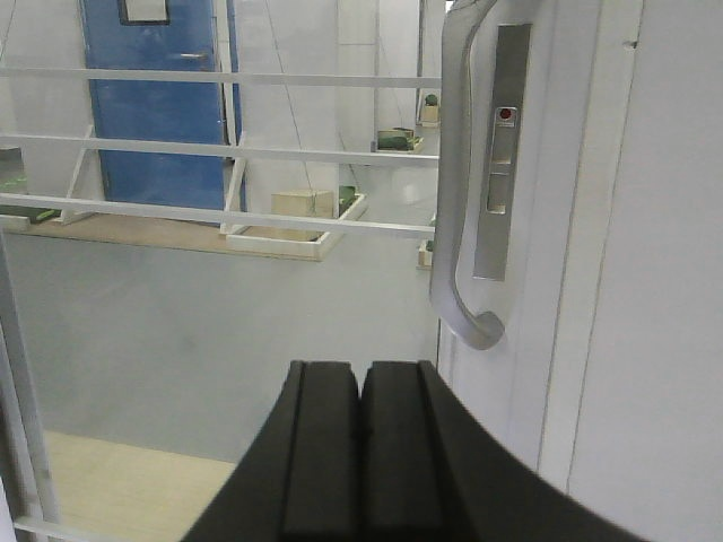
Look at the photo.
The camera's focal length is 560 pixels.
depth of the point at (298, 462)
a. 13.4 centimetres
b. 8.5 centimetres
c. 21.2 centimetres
b.

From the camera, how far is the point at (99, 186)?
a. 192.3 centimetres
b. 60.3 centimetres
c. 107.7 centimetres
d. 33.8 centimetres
b.

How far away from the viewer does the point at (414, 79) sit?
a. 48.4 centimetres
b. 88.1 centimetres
a.

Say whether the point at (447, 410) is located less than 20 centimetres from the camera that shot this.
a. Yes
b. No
a.

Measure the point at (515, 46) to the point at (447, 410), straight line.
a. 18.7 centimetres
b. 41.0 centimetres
b.

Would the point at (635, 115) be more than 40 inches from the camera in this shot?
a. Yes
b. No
b.

